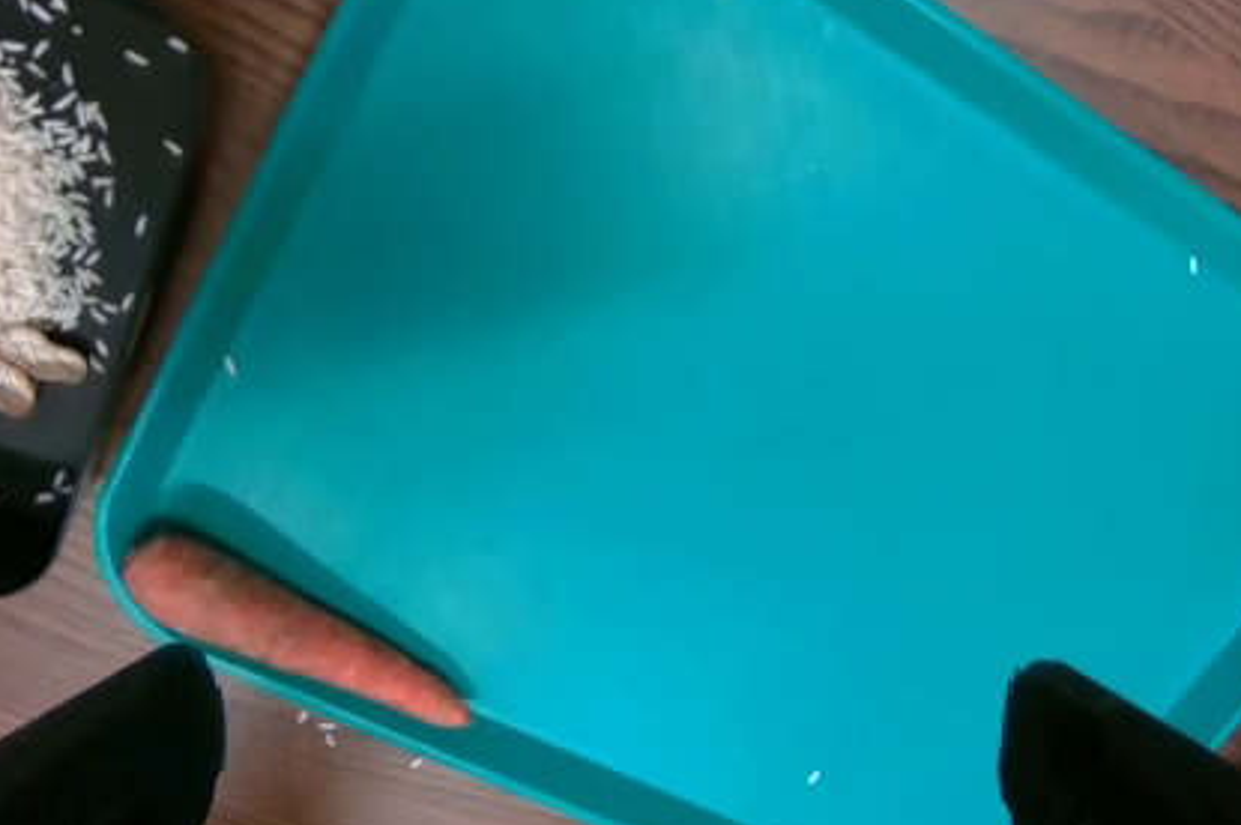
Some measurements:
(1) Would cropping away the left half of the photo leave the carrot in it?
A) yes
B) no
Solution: B
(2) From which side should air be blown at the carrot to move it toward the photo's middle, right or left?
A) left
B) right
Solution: A
